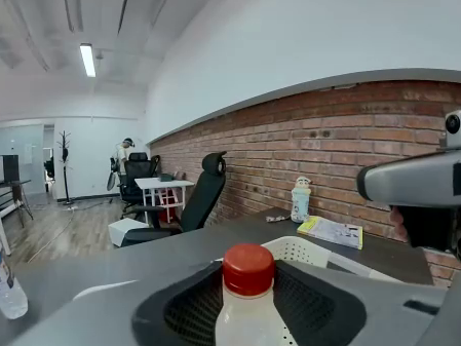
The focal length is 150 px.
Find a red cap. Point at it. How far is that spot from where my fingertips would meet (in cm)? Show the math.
Where the fingertips would meet: pixel (255, 258), depth ≈ 11.0 cm
Red cap: pixel (248, 265), depth ≈ 8.1 cm
Forward = object depth − fingertip depth = 8.1 − 11.0 = -2.9 cm
Right of the fingertips ≈ -0.6 cm
Down from the fingertips ≈ -1.0 cm
Straight-line distance = √(forward² + right² + down²) = √((-2.9)² + (-0.6)² + (-1.0)²) = 3.1 cm
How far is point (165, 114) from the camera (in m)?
2.18
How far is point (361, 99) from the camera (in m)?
0.56
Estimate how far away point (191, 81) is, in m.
1.48
